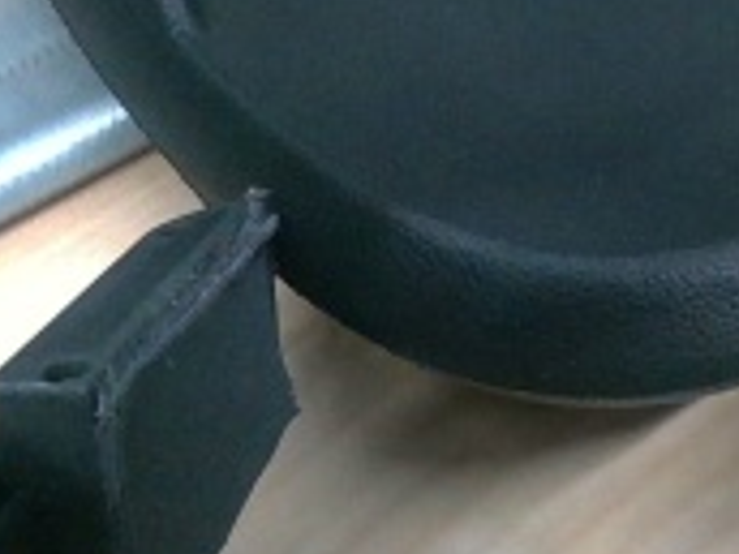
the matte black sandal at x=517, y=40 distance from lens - 10.1 cm.
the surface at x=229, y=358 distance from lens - 8.4 cm.
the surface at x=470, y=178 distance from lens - 8.9 cm.
